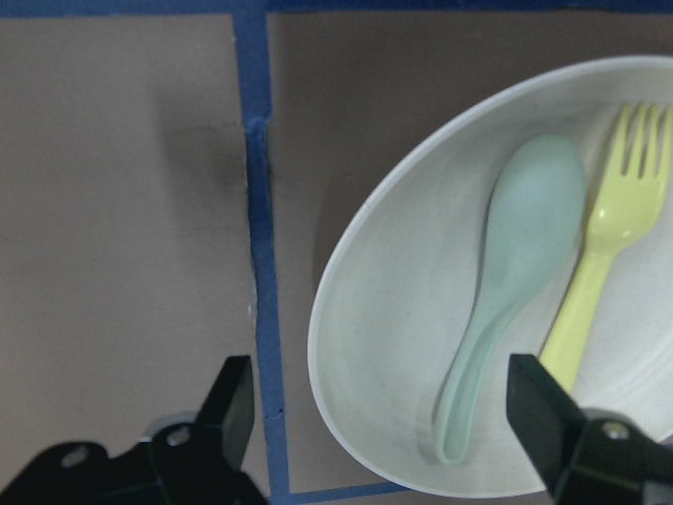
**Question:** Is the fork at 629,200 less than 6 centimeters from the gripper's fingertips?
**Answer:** no

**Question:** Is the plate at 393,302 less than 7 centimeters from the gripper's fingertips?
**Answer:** yes

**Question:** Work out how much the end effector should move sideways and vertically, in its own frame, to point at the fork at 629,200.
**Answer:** right: 8.9 centimeters; up: 5.2 centimeters

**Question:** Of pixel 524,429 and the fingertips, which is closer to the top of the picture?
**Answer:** the fingertips

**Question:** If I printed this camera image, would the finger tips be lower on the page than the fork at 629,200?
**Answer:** yes

